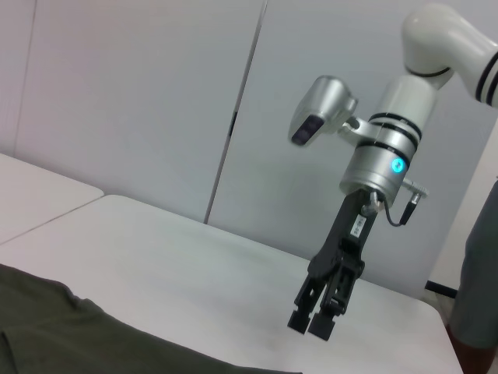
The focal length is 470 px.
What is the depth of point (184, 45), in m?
0.77
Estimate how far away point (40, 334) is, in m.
0.44
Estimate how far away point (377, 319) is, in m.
0.67
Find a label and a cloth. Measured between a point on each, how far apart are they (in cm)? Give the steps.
Label: pixel (360, 221), depth: about 45.2 cm
Cloth: pixel (56, 333), depth: about 44.9 cm
Offset in the image plane: about 30.5 cm
Depth offset = 45.2 - 44.9 = 0.3 cm
Straight-line distance = sqrt(offset in the image plane^2 + depth offset^2) = sqrt(30.5^2 + 0.3^2) = 30.5 cm
